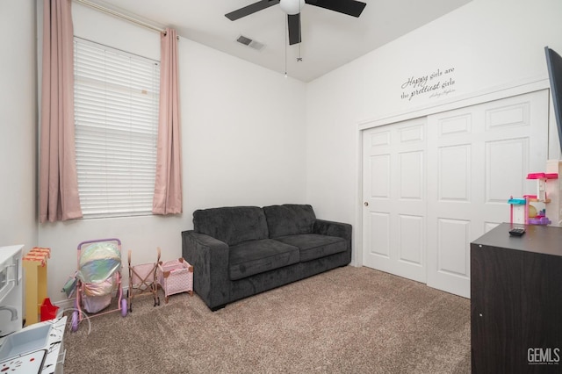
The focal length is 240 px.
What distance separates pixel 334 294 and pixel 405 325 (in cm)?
74

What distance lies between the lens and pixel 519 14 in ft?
7.04

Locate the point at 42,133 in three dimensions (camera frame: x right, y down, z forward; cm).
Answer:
(-210, -48, 212)

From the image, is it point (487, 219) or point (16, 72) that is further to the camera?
point (487, 219)

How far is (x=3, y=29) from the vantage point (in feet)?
5.28

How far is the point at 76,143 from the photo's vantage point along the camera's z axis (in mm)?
2375

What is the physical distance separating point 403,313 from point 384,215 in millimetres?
1414

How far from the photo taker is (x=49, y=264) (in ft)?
7.40

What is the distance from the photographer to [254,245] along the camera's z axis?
287cm

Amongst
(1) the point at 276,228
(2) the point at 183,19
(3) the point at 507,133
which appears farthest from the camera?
(1) the point at 276,228

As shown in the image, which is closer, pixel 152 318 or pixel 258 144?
pixel 152 318

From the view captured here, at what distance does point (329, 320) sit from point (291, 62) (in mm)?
3392

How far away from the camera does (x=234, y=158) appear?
11.3ft

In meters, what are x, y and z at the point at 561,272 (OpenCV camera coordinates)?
(0.98, 0.30, 0.84)

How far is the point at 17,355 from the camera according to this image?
114 centimetres

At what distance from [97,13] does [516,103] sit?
4.15 meters

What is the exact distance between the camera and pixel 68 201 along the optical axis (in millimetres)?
2258

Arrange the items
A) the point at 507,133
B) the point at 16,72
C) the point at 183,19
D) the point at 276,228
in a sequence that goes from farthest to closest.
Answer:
the point at 276,228 → the point at 183,19 → the point at 507,133 → the point at 16,72

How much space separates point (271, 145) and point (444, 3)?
2.59 meters

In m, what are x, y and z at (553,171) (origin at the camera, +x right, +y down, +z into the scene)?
(1.84, -0.10, 1.62)

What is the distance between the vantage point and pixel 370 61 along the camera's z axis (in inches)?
131

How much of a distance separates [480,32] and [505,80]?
0.56 metres

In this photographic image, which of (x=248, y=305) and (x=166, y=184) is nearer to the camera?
(x=248, y=305)
